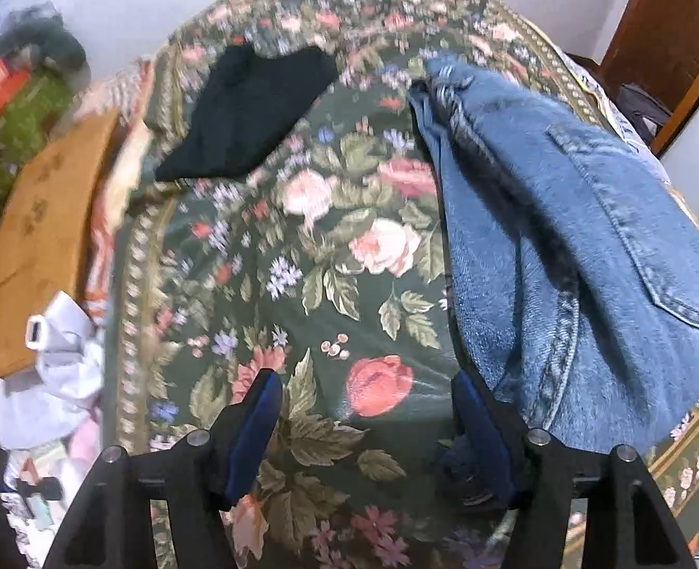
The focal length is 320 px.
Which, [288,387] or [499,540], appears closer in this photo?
[499,540]

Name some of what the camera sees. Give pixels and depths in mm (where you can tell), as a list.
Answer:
- wooden board [43,232]
- bedspread [315,290]: 158 mm
- black garment [258,112]: 369 mm
- jeans [577,248]: 107 mm

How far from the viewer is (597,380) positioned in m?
0.09

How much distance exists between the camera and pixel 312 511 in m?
0.10

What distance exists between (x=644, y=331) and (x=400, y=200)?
0.466 ft

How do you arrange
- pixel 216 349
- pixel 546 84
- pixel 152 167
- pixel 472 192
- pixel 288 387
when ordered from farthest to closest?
pixel 546 84 → pixel 152 167 → pixel 216 349 → pixel 472 192 → pixel 288 387

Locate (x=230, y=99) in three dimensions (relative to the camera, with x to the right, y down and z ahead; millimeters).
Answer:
(-166, -253, 368)

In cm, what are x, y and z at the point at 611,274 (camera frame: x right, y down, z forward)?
(10.4, -0.5, 9.7)

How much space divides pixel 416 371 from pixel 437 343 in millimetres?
14

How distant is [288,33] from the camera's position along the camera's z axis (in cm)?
44.6

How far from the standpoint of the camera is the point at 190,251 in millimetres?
289

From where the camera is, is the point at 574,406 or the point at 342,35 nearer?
the point at 574,406

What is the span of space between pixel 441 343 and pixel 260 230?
0.15 meters

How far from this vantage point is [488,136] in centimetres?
14.9

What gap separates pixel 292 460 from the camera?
0.391ft

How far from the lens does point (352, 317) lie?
5.58 inches

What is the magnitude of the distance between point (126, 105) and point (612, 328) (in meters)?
0.89

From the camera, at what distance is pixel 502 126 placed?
14.6cm
